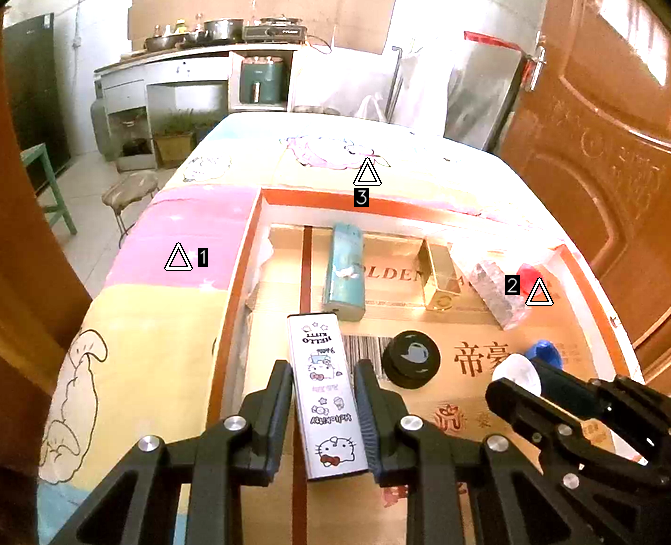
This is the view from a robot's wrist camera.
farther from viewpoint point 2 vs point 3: Point 3.
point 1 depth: 181 mm.
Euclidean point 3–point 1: 223 mm.
